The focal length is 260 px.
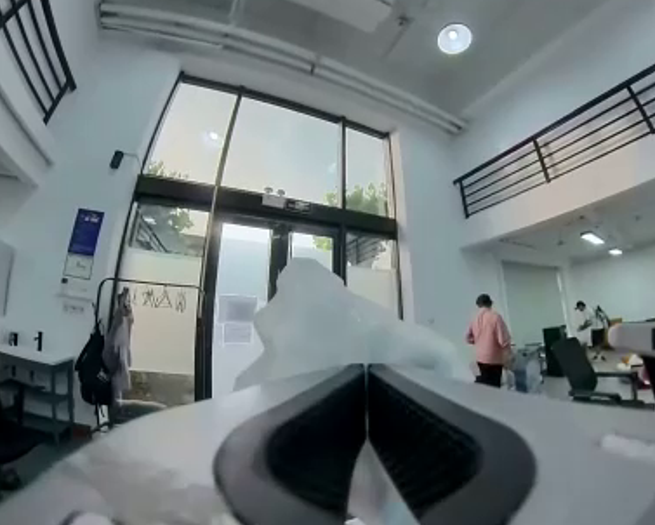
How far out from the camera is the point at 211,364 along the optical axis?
2.541 m

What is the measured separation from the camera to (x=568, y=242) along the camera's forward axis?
12.398 ft

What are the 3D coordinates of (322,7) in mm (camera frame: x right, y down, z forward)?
(-157, -3175, 2426)

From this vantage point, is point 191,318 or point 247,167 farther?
point 247,167

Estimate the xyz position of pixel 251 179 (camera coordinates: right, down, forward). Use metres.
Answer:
(-0.939, -0.980, 3.036)

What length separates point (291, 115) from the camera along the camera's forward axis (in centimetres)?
342.7

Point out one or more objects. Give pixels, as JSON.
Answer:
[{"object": "wad", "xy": [317, 320]}]

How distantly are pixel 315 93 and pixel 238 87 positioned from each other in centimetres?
109.2

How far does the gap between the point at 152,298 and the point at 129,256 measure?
50.4cm

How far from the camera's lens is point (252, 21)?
2.816 meters

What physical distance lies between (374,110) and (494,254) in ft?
10.392

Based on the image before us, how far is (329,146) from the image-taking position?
356.8 centimetres

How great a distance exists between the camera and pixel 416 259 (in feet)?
11.073

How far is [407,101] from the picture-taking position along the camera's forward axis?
11.705 ft

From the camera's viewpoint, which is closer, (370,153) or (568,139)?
(568,139)

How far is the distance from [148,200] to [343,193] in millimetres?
2352

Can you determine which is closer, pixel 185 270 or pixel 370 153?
pixel 185 270

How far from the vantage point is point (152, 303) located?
7.820 ft
